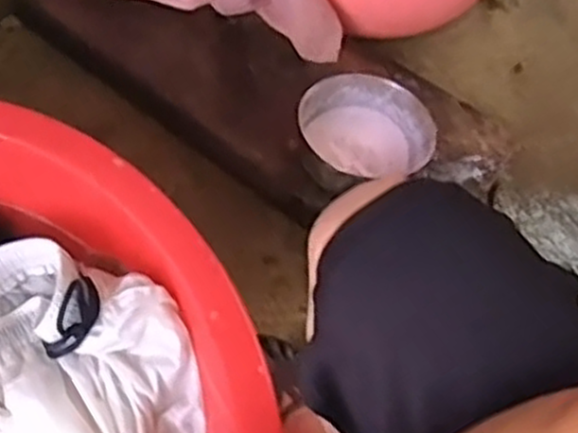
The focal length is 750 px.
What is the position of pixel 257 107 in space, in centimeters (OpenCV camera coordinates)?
(-4.1, -12.4, 85.7)

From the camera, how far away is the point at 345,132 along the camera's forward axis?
841mm

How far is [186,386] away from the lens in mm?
631

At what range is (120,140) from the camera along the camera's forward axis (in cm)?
89.5

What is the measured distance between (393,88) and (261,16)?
0.189 meters

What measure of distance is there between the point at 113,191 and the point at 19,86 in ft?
1.094

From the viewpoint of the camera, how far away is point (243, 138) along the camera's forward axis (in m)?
0.836

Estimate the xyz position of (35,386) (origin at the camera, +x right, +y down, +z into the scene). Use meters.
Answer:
(-0.214, 0.142, 0.602)

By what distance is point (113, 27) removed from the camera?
87.0 centimetres

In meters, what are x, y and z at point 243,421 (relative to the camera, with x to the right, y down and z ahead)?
(-0.038, 0.156, 0.577)

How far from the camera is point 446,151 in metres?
0.869

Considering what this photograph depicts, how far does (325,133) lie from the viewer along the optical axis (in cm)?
83.5

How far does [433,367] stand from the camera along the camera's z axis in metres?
0.380

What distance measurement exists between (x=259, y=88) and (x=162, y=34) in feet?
0.440

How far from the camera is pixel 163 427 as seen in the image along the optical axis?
62.7cm
